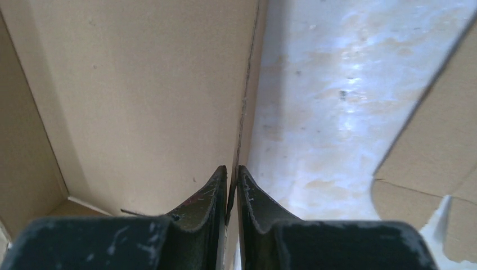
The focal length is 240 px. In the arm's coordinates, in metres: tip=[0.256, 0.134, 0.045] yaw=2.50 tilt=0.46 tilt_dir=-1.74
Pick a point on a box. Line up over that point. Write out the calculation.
Box: at (130, 73)
Spot straight below the gripper: (241, 147)
Gap right in the image ≈ -0.081 m
Gap up in the image ≈ 0.048 m
Image right, in the arm's axes = (cos(yaw), sin(yaw)) = (cos(2.50), sin(2.50)) = (-0.801, 0.598)
Image up, in the arm's axes = (-sin(yaw), cos(yaw)) = (-0.598, -0.801)
Move = gap right × image right + gap up × image up = -0.081 × (-0.801, 0.598) + 0.048 × (-0.598, -0.801) = (0.036, -0.087) m
Target = tip + move = (0.256, 0.134) + (0.036, -0.087) = (0.292, 0.047) m
Distance to move = √(0.036² + (-0.087)²) = 0.094 m
Lined up before the move (within 0.02 m)? 0.094 ≥ 0.02, so no
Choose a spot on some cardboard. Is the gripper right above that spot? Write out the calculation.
Cardboard: at (426, 171)
Spot straight below the gripper: (241, 147)
Gap right in the image ≈ 0.122 m
Gap up in the image ≈ -0.004 m
Image right, in the arm's axes = (cos(yaw), sin(yaw)) = (cos(2.50), sin(2.50)) = (-0.801, 0.598)
Image up, in the arm's axes = (-sin(yaw), cos(yaw)) = (-0.598, -0.801)
Move = gap right × image right + gap up × image up = 0.122 × (-0.801, 0.598) + (-0.004) × (-0.598, -0.801) = (-0.095, 0.076) m
Target = tip + move = (0.256, 0.134) + (-0.095, 0.076) = (0.161, 0.210) m
Distance to move = √((-0.095)² + 0.076²) = 0.122 m
Lined up (within 0.02 m)? 0.122 ≥ 0.02, so no
